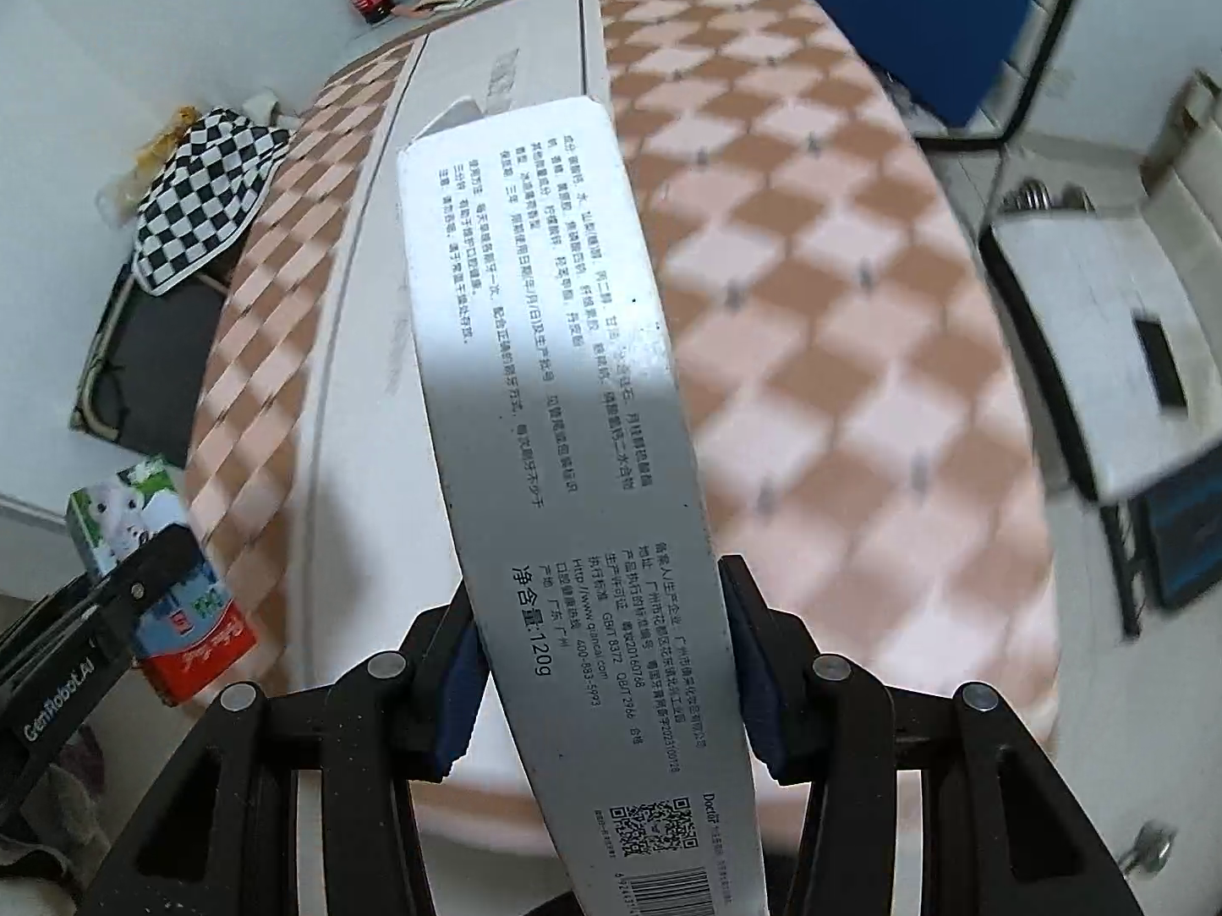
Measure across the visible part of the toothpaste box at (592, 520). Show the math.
Physical size ~ 4.6 cm
Edge pixels: (456, 550), (698, 498)
Apparent size = sqrt((698 - 456)**2 + (550 - 498)**2) = 248 px
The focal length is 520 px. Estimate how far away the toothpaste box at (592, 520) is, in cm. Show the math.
Distance from the camera = focal length * physical size / apparent size = 520 * 4.6 / 248 = 9.6 cm
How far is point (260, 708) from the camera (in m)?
0.062
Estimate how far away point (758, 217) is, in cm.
33.0
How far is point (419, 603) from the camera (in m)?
0.294
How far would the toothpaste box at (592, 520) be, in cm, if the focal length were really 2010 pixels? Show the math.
Distance from the camera = focal length * physical size / apparent size = 2010 * 4.6 / 248 = 37.3 cm
